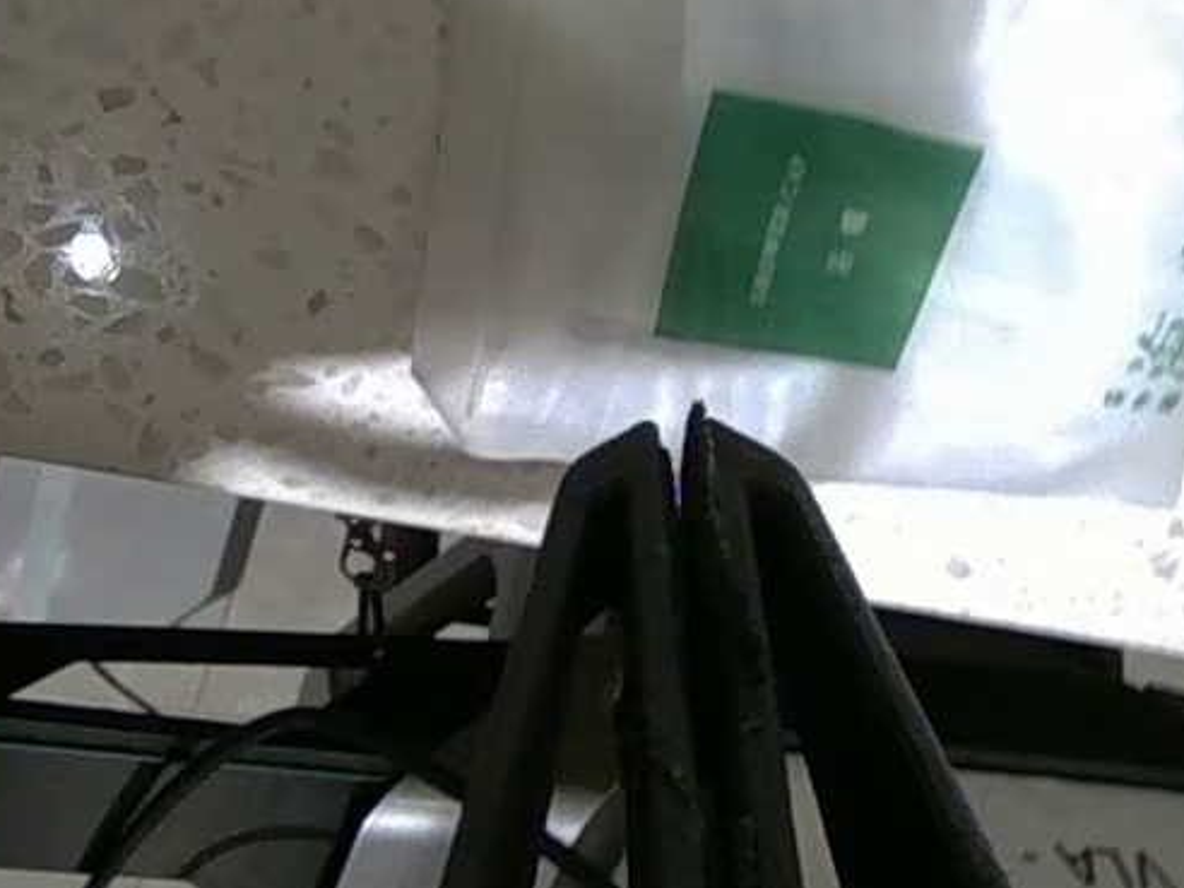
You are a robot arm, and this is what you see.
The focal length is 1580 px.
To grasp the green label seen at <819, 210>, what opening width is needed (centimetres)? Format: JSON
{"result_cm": 2.7}
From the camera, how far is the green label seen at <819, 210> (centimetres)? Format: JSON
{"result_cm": 16.3}
